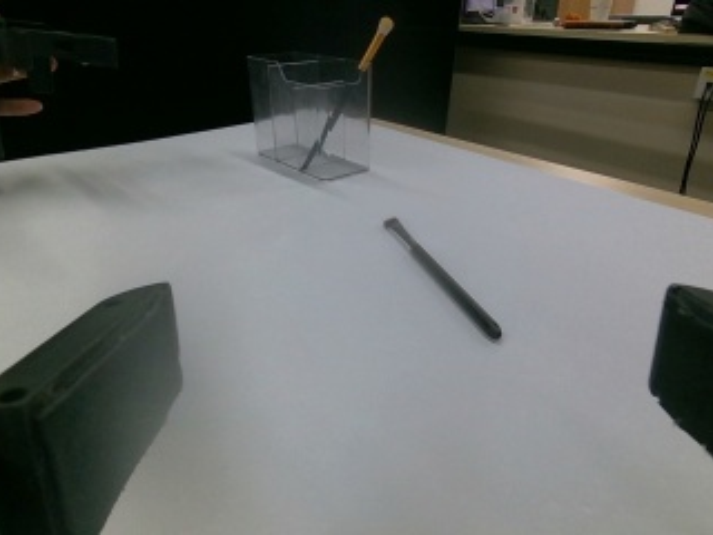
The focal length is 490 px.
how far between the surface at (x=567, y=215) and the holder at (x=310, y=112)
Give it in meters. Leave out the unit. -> 0.236
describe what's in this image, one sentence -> Between two dark gripper fingers, a white table holds a thin dark brush lying flat and a clear divided container with another brush standing in it, with a cluttered desk in the background.
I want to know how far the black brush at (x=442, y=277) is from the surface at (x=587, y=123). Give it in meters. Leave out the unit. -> 1.394
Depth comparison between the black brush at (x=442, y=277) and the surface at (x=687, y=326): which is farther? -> black brush at (x=442, y=277)
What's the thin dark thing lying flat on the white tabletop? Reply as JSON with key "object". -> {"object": "brush"}
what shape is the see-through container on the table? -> rectangular, open-topped box
